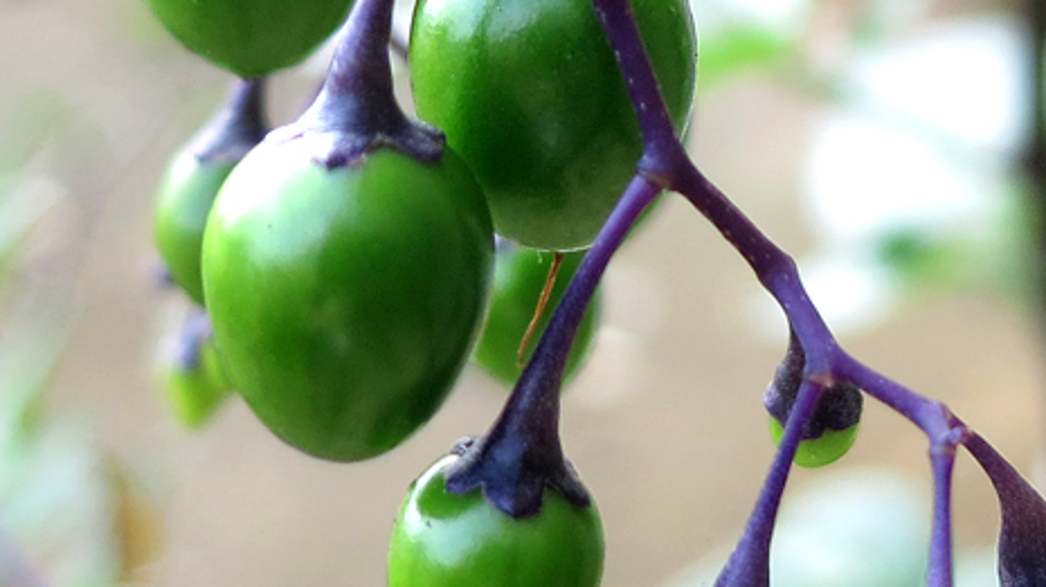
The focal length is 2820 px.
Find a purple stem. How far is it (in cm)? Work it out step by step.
Pixel: (538, 385)
Edges: (498, 502), (637, 174)
Size in pixels = sqrt((637 - 498)^2 + (502 - 174)^2) = 356 px
Actual size: about 1.2 cm
Depth = focal length * actual size / size in pixels = 2820 * 1.2 / 356 = 9.5 cm
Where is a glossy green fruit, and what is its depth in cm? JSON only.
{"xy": [345, 291], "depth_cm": 9.2}
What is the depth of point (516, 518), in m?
0.09
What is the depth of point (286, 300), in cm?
9.3
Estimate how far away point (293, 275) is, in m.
0.09
